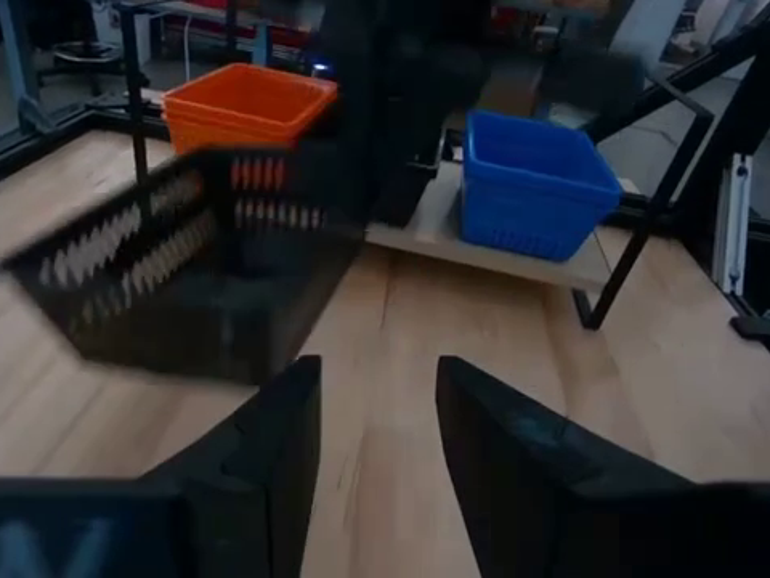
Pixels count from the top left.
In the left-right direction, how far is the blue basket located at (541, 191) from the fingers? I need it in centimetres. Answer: 14 cm to the right.
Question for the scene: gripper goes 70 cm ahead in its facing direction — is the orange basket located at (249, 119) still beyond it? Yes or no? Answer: No.
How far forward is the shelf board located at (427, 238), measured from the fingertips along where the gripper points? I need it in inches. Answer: 13 in.
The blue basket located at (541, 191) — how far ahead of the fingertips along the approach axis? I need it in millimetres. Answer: 293 mm.
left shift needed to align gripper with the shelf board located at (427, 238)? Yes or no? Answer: No.
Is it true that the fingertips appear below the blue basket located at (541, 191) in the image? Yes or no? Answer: Yes.
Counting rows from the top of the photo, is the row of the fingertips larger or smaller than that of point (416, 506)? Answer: Smaller.
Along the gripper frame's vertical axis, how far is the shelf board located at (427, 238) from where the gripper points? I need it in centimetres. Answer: 5 cm down.
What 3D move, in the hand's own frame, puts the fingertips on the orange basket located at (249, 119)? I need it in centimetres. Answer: 8 cm to the left, then 4 cm up, then 32 cm forward.
